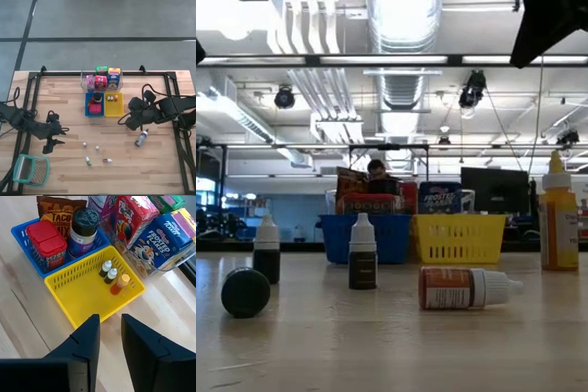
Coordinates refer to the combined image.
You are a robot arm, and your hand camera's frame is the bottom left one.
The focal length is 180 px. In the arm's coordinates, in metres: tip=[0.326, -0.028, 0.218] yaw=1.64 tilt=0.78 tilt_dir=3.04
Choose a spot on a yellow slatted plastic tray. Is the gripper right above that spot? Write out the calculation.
Yellow slatted plastic tray: pixel (87, 302)
Spot straight below the gripper: (82, 353)
Error right in the image ~ 0.007 m
Error up in the image ~ 0.096 m
Image right, in the arm's axes = (cos(yaw), sin(yaw)) = (cos(1.64), sin(1.64)) = (-0.069, 0.998)
Image up, in the arm's axes = (-sin(yaw), cos(yaw)) = (-0.998, -0.069)
Move = error right * image right + error up * image up = 0.007 * (-0.069, 0.998) + 0.096 * (-0.998, -0.069) = (-0.096, 0.000) m
New position = tip + move = (0.326, -0.028) + (-0.096, 0.000) = (0.230, -0.028) m
Distance to move = sqrt((-0.096)**2 + 0.000**2) = 0.096 m
Lined up (within 0.02 m)? 0.096 >= 0.02, so no
